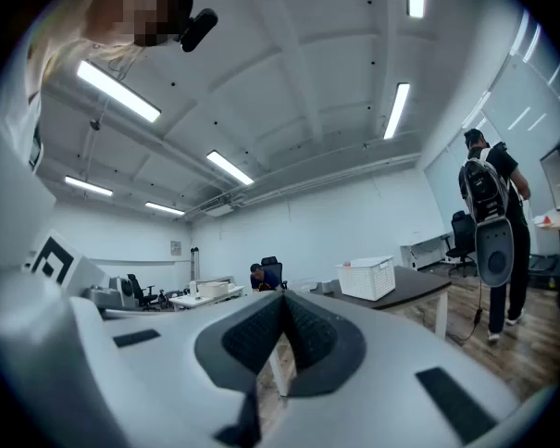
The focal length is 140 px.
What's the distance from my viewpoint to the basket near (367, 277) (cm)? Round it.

67

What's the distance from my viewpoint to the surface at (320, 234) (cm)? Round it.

346

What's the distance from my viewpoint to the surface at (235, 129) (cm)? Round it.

248

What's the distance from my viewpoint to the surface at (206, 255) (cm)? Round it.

476

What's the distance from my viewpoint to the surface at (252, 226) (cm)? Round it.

424

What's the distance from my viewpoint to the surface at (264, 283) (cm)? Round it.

211

